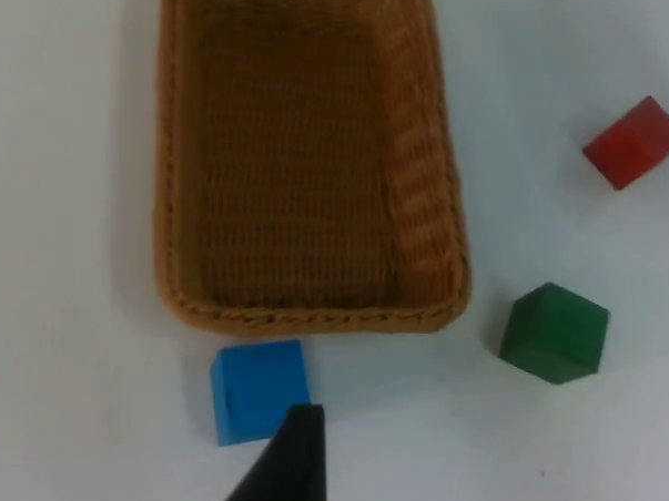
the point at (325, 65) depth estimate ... 53.6cm.
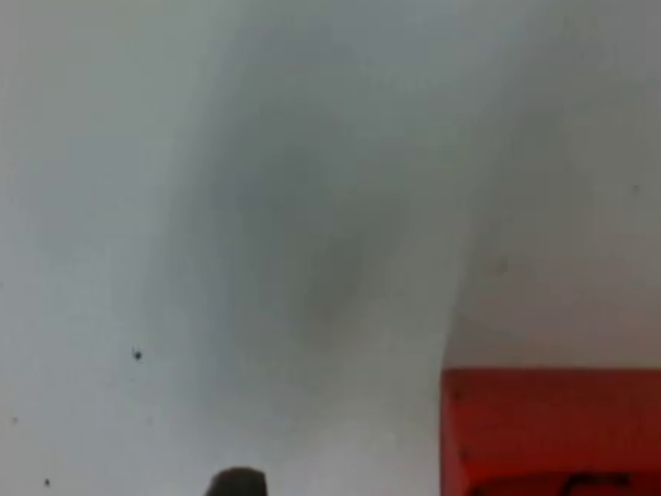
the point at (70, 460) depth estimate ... 17.0cm.
